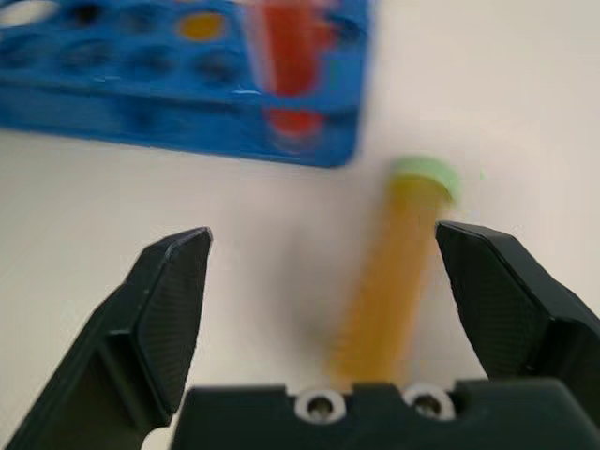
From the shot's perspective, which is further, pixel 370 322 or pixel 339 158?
pixel 339 158

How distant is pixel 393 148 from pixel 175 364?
0.522ft

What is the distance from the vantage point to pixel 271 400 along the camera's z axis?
0.176 ft

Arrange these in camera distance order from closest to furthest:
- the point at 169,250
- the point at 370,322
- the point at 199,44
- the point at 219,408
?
the point at 219,408 → the point at 169,250 → the point at 370,322 → the point at 199,44

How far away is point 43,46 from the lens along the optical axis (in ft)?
0.625

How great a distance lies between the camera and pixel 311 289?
16.9 cm

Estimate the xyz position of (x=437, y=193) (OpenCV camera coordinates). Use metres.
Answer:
(0.061, -0.013, 0.160)

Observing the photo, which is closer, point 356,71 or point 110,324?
point 110,324

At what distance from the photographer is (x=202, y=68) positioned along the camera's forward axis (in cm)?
17.6

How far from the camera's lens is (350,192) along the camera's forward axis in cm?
18.9

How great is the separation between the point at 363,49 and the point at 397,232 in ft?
0.288

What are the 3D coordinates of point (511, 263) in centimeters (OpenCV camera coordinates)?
(4.2, 0.8, 7.2)

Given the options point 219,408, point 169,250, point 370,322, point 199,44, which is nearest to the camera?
point 219,408

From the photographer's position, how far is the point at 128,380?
0.064 m

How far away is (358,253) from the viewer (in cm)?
17.5

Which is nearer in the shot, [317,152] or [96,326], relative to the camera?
[96,326]

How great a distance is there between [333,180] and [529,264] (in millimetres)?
128

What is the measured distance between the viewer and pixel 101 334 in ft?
0.199

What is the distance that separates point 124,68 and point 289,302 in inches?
5.41

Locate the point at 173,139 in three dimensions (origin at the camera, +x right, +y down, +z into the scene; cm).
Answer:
(-6.6, -4.6, 20.4)

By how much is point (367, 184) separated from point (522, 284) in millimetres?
126

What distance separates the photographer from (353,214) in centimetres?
18.4

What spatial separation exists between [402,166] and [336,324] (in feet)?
0.290
